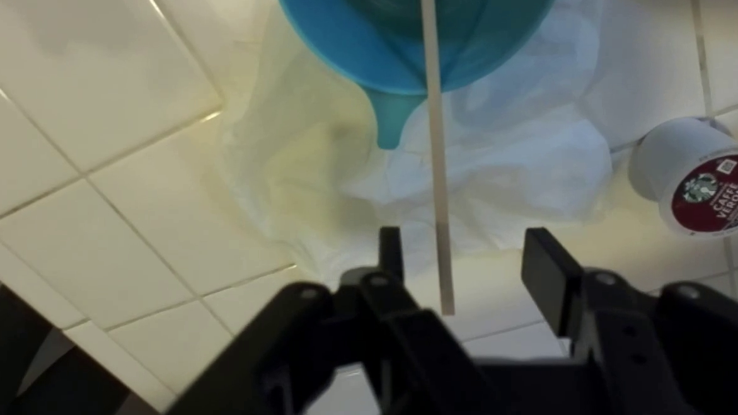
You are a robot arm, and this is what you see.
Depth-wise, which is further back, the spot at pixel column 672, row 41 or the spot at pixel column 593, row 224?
The spot at pixel column 593, row 224.
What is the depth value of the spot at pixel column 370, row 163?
0.24m.
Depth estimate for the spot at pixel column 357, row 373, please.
0.37m.
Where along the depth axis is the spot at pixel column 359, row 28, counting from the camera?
0.19m.
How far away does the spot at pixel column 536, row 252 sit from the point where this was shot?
0.16m.
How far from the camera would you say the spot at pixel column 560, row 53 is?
0.22m.
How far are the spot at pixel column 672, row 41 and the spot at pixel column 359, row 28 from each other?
0.15m.
